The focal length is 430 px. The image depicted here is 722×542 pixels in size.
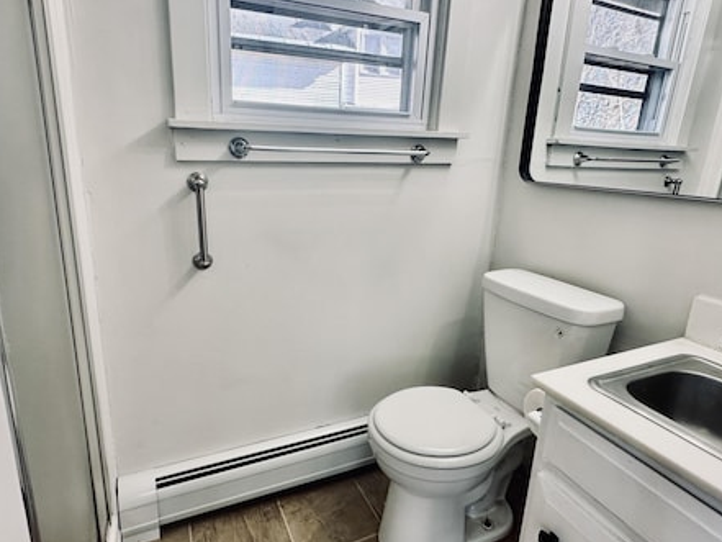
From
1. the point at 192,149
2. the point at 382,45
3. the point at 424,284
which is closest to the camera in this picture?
the point at 192,149

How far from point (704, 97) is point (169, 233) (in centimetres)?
143

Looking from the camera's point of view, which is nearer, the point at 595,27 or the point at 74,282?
the point at 74,282

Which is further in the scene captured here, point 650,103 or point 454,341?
point 454,341

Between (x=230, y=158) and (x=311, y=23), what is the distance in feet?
1.58

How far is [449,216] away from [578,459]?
92 cm

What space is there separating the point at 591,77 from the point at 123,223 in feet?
4.76

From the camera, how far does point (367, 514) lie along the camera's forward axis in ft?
4.91

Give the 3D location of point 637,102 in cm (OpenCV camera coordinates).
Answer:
(79, -49, 128)

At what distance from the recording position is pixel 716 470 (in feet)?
2.25

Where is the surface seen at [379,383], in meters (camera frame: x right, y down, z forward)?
(0.06, 0.43, 1.65)

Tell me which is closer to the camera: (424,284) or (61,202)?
(61,202)

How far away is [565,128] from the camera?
4.66 feet

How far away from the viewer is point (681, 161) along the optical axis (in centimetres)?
116

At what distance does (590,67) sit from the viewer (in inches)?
52.9

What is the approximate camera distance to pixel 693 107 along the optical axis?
44.6 inches

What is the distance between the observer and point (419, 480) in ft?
3.87

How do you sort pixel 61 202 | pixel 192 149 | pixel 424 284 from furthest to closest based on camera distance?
pixel 424 284
pixel 192 149
pixel 61 202

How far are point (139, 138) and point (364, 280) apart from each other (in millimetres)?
821

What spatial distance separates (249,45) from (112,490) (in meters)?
1.37

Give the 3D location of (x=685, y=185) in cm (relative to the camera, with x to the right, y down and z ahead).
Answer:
(82, -22, 114)

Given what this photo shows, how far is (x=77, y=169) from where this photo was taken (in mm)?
995

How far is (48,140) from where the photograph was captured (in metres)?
0.83
